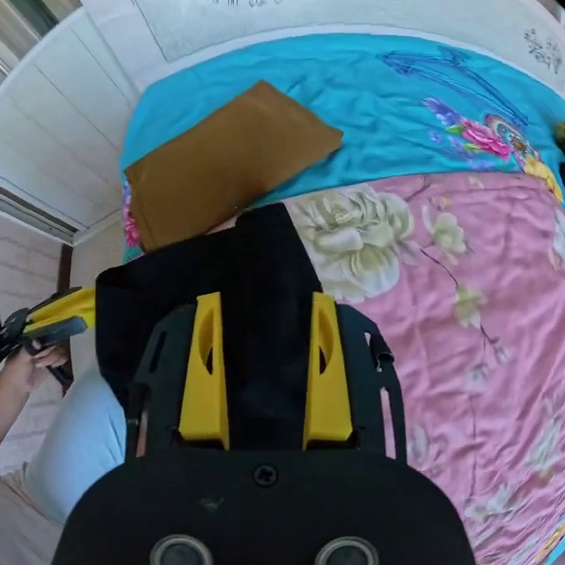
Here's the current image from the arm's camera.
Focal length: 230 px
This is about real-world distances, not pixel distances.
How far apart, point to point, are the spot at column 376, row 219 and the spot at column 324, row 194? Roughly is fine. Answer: Roughly 80 mm.
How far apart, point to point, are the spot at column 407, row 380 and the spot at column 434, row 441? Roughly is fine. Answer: Roughly 80 mm.
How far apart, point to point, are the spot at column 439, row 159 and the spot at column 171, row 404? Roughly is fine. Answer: Roughly 473 mm.
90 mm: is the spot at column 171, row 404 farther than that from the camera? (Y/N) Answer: N.
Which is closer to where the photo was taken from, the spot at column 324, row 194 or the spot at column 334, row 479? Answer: The spot at column 334, row 479.
